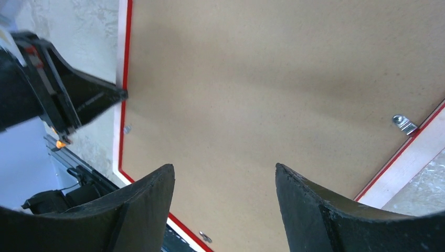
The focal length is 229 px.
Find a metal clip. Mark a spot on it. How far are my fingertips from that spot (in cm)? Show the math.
Where the fingertips would meet: at (223, 169), depth ≈ 14.8 cm
Metal clip: at (403, 123), depth ≈ 16.8 cm
Forward = object depth - fingertip depth = 16.8 - 14.8 = 2.0 cm
Right of the fingertips ≈ 13.4 cm
Down from the fingertips ≈ -3.0 cm
Total distance = sqrt(forward^2 + right^2 + down^2) = sqrt(2.0^2 + 13.4^2 + (-3.0)^2) = 13.9 cm
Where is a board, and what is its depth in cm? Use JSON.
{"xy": [273, 79], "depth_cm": 21.6}
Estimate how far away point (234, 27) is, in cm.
21.7
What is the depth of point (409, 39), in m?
0.152
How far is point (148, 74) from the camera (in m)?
0.299
